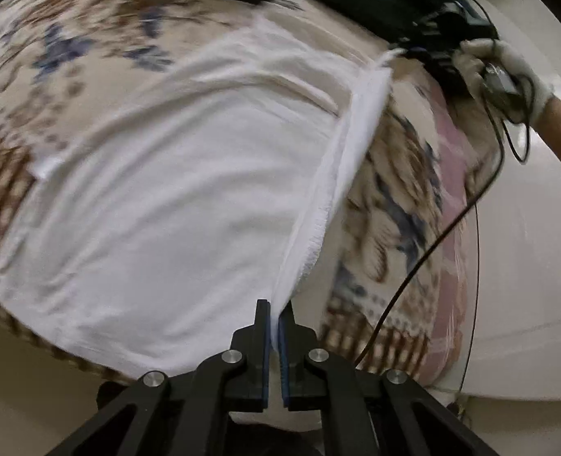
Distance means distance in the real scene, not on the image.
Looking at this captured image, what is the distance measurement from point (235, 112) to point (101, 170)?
6.08 inches

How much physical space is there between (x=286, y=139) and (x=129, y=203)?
0.183 m

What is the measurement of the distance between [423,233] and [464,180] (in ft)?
1.067

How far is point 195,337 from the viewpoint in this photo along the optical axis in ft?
0.618

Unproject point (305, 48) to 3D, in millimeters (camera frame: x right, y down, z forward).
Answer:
(48, -318, 361)

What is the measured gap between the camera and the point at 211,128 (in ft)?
0.787

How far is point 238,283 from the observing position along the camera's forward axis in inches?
8.40

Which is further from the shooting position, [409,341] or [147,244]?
[409,341]

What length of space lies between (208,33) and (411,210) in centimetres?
43.0

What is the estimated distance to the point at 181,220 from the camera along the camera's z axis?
0.207 meters

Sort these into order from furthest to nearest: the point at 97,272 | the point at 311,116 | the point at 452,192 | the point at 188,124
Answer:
the point at 452,192
the point at 311,116
the point at 188,124
the point at 97,272

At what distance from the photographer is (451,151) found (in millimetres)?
526

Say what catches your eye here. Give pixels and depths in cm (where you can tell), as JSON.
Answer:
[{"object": "black cable", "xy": [424, 257]}, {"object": "white garment", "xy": [169, 190], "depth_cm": 20.6}, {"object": "floral blanket", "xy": [63, 52]}]

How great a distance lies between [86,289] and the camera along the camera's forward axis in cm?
16.0

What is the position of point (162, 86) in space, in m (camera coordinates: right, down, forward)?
(-0.128, -0.160, 0.226)

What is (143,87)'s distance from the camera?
217 millimetres

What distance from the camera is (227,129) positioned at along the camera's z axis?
0.815 ft

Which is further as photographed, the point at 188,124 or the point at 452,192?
the point at 452,192
